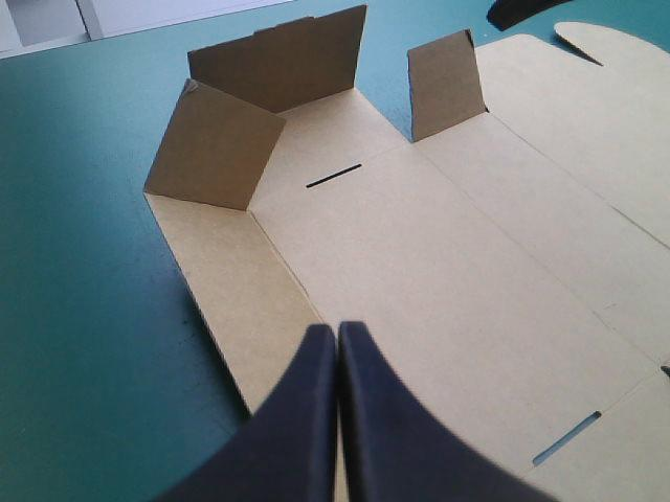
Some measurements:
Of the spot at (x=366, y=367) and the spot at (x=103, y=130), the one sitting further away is the spot at (x=103, y=130).
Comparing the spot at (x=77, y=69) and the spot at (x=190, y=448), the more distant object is the spot at (x=77, y=69).
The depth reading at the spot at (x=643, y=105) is 58.2 centimeters.
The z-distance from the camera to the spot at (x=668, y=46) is 67.7 centimeters.
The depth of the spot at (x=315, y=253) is 43.0 centimeters.
